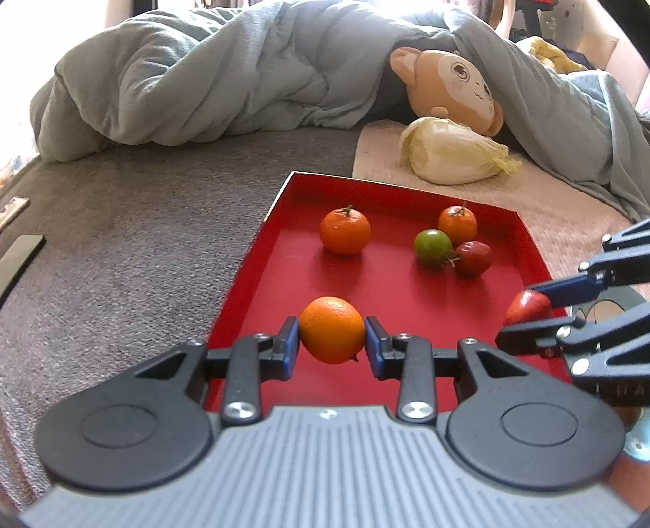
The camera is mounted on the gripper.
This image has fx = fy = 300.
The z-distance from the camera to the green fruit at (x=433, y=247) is 0.23 m.
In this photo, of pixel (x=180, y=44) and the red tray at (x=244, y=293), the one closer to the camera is the red tray at (x=244, y=293).
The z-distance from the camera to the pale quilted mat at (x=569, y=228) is 0.32 m.
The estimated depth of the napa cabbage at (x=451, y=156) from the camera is 0.33 m.
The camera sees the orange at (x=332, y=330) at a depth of 0.14 m.
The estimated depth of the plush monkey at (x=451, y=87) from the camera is 0.39 m.
